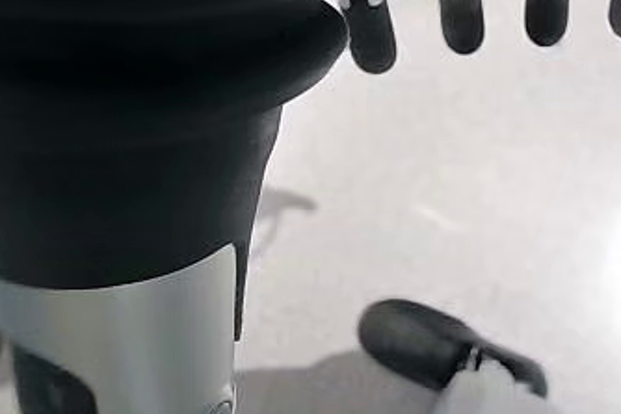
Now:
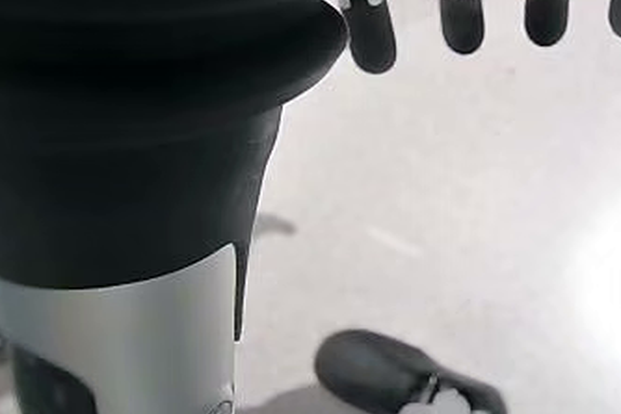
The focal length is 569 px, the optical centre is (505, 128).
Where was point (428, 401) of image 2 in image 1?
[474, 370]
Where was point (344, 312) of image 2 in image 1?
[386, 281]
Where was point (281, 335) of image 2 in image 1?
[326, 300]
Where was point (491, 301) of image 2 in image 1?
[533, 277]
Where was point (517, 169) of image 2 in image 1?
[563, 146]
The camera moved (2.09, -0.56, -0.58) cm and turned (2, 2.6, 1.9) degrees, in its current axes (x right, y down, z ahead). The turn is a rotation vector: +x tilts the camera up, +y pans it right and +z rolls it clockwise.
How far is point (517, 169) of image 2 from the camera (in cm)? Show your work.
Match in image 1: (563, 146)
Lens distortion: small
Without the rotation = (563, 146) rotated by (-2, -2.6, -1.9) degrees = (538, 164)
Parallax in x = 538 - 517 = 21 px
Pixels from centre = 538 - 505 = 33 px
Depth = (focal length × move right - pixels from centre × move ahead) / parallax = (569 × 2.09 - 33 × (-0.58)) / 21 = (1189.21 - (-19.14)) / 21 = 1208.35 / 21 = 57.5 cm
